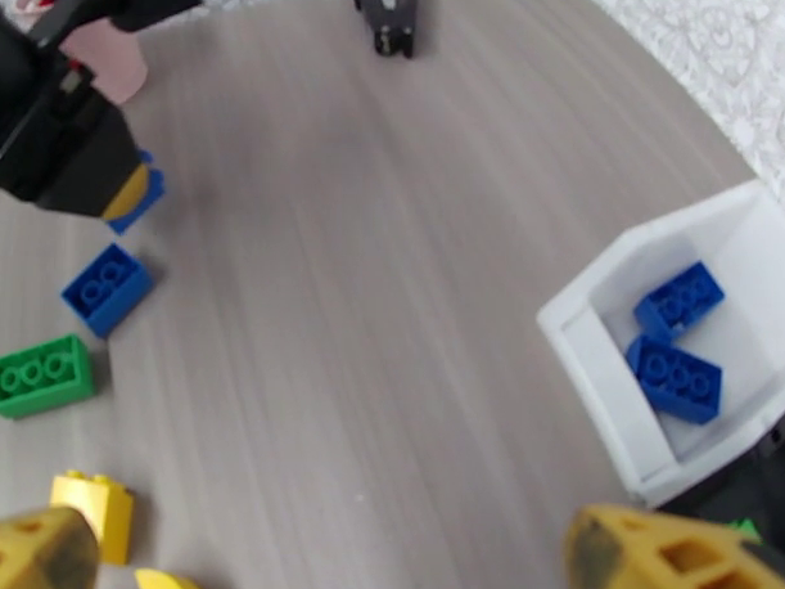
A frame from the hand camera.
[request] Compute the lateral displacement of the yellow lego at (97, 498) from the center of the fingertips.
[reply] Maybe 11.4 cm to the left.
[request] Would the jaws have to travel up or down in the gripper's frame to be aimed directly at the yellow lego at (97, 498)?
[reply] It's down.
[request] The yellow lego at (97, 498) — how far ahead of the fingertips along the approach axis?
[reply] The yellow lego at (97, 498) is 8.8 cm ahead.
